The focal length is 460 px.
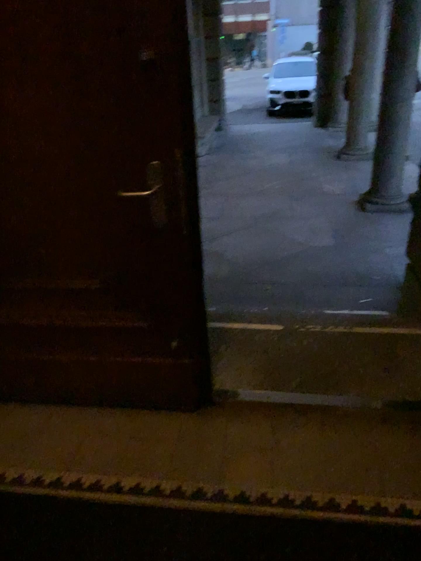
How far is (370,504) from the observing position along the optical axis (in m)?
1.64

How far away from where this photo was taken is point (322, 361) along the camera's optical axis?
91.2 inches

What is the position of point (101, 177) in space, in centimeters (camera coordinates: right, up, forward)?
(-39, 35, 166)

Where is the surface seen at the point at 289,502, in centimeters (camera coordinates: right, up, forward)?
(29, -82, 167)

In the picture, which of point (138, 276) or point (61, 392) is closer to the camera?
point (138, 276)

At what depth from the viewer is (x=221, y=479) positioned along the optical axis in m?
1.77

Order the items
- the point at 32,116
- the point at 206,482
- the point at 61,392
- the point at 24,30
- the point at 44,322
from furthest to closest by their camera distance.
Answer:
1. the point at 61,392
2. the point at 44,322
3. the point at 206,482
4. the point at 32,116
5. the point at 24,30

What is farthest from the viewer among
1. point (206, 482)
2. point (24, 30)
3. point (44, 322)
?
point (44, 322)

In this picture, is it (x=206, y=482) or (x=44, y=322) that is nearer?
(x=206, y=482)

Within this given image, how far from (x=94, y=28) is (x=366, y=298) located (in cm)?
362

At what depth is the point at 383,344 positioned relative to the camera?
244 centimetres

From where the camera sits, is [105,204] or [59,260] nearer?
[105,204]

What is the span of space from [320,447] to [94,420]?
986mm

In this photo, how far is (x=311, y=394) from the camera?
2.10 metres

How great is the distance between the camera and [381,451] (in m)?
1.85

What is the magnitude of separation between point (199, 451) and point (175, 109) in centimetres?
132

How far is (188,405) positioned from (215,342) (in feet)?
1.70

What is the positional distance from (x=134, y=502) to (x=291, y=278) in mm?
3363

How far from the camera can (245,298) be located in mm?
4520

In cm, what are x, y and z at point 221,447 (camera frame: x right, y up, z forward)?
(5, -71, 192)

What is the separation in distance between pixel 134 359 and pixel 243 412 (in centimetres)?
55

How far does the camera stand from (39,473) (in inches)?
72.1

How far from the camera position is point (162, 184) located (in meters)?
1.63
